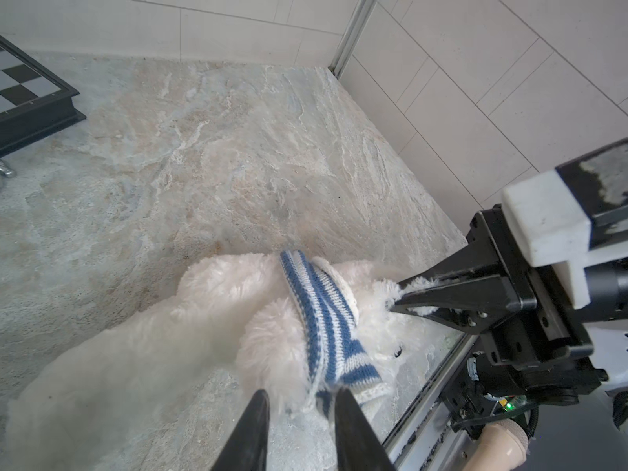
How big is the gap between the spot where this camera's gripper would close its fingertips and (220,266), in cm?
11.7

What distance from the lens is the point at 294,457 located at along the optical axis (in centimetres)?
27.7

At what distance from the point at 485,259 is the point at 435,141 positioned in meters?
0.613

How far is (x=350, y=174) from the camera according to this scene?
587 mm

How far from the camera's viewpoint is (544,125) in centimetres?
56.3

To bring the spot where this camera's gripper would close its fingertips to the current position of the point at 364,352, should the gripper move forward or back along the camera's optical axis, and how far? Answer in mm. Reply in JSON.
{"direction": "forward", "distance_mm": 74}

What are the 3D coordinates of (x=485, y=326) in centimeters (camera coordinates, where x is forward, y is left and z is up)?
(19.6, -12.5, -6.3)

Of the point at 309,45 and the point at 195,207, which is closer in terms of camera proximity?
the point at 195,207

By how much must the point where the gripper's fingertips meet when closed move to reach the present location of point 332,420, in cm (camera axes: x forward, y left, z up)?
(5.1, -1.6, -4.0)

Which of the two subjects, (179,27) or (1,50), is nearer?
(1,50)

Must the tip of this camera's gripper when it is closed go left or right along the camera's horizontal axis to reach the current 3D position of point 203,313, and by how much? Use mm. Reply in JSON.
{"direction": "left", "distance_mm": 67}

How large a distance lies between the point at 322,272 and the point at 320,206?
0.321 m

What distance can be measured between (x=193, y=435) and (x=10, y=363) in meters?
0.177

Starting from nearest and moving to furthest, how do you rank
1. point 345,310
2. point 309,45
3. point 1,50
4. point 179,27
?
point 345,310 < point 1,50 < point 179,27 < point 309,45

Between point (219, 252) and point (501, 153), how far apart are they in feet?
2.098

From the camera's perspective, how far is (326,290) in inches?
6.66

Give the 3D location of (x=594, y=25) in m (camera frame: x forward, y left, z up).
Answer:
(0.491, -0.470, 0.328)

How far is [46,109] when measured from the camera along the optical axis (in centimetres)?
32.7

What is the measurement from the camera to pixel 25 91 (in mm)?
318

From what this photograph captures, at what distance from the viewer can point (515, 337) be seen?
0.186 metres

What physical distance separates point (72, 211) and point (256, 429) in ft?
1.223

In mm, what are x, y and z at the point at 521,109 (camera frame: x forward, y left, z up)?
(580, -425, 240)

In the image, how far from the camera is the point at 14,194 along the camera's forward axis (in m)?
0.288

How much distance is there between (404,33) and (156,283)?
77.1 cm

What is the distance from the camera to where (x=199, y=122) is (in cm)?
47.1

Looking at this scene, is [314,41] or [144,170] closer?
[144,170]

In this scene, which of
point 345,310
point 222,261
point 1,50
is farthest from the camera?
point 1,50
